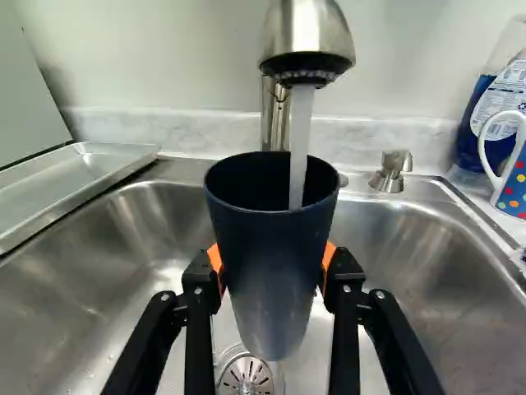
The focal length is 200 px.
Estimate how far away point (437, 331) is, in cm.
27.3
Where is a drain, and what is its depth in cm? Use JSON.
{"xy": [246, 377], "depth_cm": 30.2}
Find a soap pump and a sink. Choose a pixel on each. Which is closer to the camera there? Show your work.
Soap pump: pixel (388, 173), depth ≈ 31.9 cm
Sink: pixel (74, 288), depth ≈ 27.9 cm
Comparison: 27.9 < 31.9
Closer: sink
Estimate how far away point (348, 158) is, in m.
0.401
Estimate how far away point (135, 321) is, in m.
0.346
